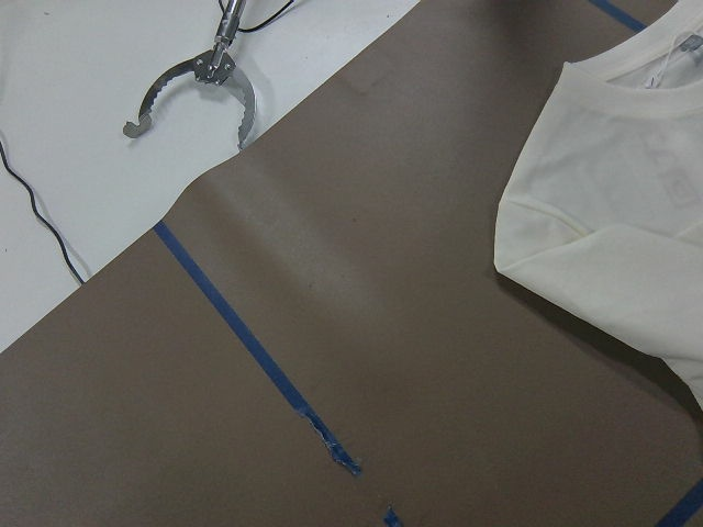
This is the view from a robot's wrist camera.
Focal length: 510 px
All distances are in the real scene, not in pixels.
Q: how far the spot at [359, 215] from the spot at [516, 504]
Reply in plain English.
A: Going straight from the spot at [359, 215] to the spot at [516, 504] covers 8.9 in.
Q: how far the spot at [281, 293] from the spot at [232, 265]
Reply in plain English.
A: Going straight from the spot at [281, 293] to the spot at [232, 265] covers 1.9 in.
Q: how far the spot at [409, 245] from the spot at [130, 70]
Reply in plain English.
A: Going straight from the spot at [409, 245] to the spot at [130, 70] covers 17.8 in.
Q: What depth does the camera see the spot at [130, 70] at? Reply in plain English.
A: From the lens, the spot at [130, 70] is about 24.5 in away.
Q: Which has the larger distance to the camera, the spot at [264, 68] or the spot at [409, 245]? Reply in plain English.
A: Of the spot at [264, 68] and the spot at [409, 245], the more remote from the camera is the spot at [264, 68].
Q: What's the range from the camera to the spot at [516, 504]? Reply in plain English.
A: In camera coordinates, the spot at [516, 504] has a depth of 12.6 in.
